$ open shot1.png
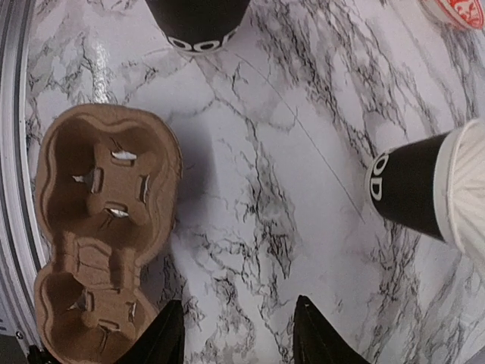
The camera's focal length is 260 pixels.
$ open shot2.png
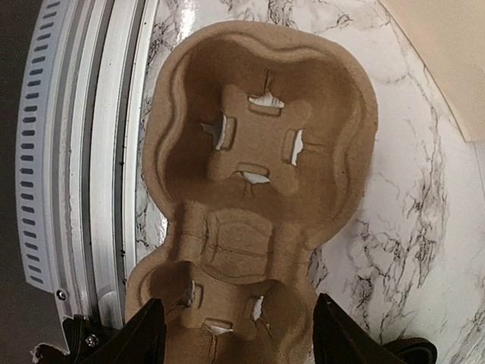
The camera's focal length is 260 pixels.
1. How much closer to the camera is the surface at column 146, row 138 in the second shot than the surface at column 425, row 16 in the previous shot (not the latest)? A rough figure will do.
113 mm.
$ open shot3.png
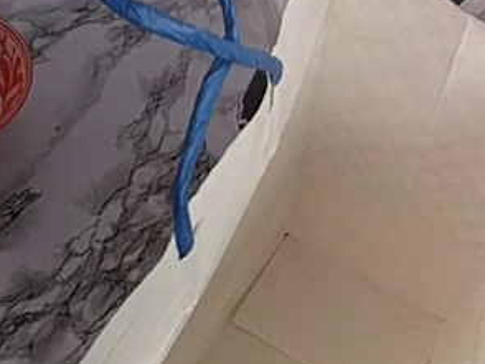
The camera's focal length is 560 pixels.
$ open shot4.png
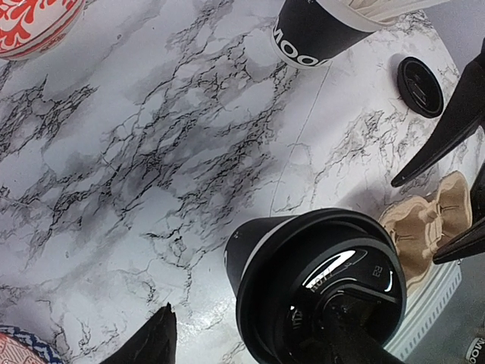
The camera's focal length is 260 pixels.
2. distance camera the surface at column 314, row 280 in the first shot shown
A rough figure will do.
Approximately 213 mm.
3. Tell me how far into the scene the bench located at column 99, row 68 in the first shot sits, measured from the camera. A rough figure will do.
Approximately 189 mm.
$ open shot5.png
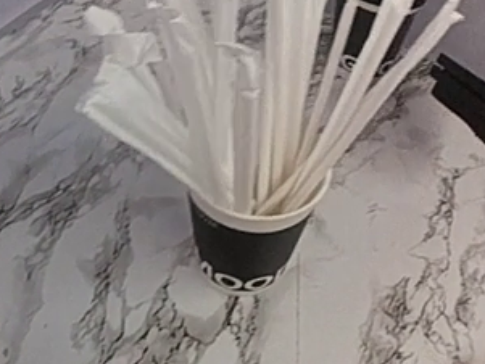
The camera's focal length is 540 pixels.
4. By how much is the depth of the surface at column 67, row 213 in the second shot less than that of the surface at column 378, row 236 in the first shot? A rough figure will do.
50 mm.
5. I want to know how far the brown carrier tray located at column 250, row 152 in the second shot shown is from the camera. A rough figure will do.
Approximately 155 mm.
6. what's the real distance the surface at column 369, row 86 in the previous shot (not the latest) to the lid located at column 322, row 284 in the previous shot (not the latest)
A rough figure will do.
Approximately 263 mm.
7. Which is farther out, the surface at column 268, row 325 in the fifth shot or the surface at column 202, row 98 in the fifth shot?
The surface at column 268, row 325 in the fifth shot.
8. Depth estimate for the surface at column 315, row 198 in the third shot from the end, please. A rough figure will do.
Approximately 406 mm.
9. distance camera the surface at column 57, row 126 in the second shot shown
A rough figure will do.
Approximately 164 mm.
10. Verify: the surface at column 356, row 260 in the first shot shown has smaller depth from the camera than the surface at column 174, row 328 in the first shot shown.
No.
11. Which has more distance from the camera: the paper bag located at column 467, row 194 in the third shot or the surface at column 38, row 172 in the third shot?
The surface at column 38, row 172 in the third shot.
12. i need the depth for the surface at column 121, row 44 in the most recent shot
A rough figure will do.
Approximately 214 mm.
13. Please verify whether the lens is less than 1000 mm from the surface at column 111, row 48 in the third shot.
Yes.
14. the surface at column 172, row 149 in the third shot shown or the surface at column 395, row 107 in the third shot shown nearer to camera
The surface at column 395, row 107 in the third shot shown.
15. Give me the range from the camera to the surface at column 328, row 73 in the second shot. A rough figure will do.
Approximately 119 mm.
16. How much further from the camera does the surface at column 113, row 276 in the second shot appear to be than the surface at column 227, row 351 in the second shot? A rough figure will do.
Approximately 24 mm.
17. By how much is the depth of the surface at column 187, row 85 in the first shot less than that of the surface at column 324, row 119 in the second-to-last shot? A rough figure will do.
46 mm.
